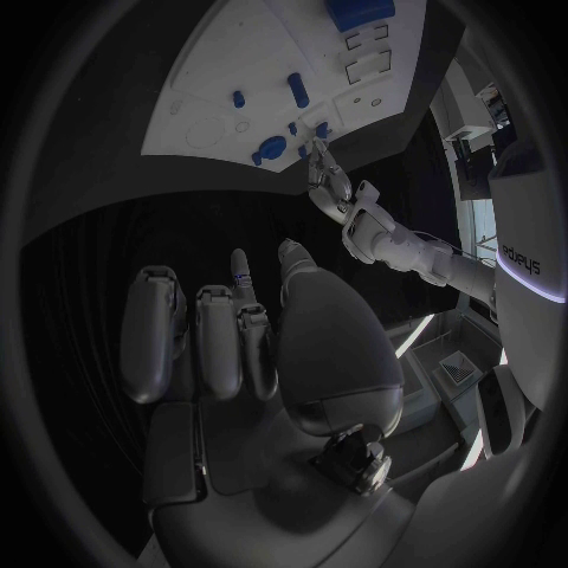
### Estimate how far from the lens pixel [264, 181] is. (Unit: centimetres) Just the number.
49.5

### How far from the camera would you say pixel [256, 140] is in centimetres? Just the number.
26.3

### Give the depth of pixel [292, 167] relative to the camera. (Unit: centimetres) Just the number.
46.0

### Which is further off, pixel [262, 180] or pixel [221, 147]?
pixel [262, 180]

